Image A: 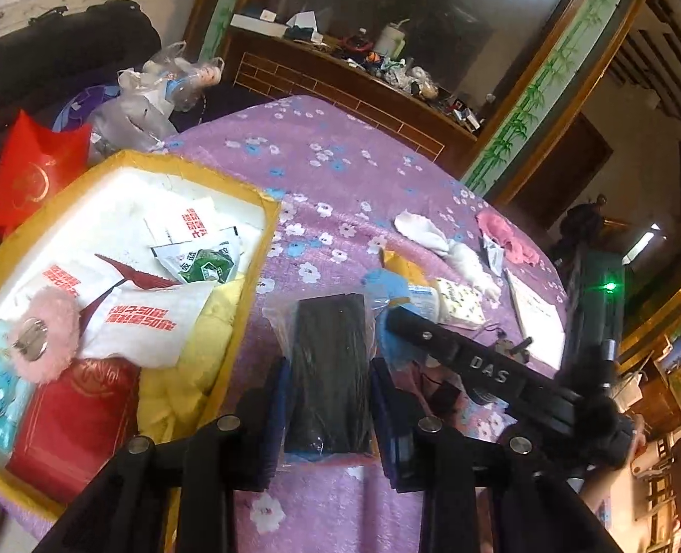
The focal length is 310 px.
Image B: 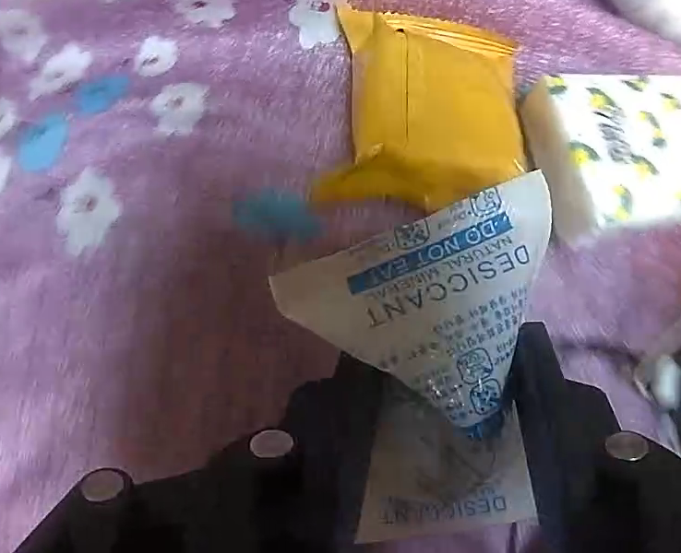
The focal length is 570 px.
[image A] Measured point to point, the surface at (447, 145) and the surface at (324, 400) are 1.310 m apart.
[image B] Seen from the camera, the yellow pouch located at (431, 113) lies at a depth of 0.153 m.
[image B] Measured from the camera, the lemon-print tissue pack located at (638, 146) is 0.154 m away.
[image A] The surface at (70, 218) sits 0.192 m from the camera.
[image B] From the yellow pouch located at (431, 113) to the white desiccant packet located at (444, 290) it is 0.064 m.
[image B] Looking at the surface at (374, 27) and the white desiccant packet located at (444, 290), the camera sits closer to the white desiccant packet located at (444, 290).
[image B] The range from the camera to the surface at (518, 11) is 0.178 m.
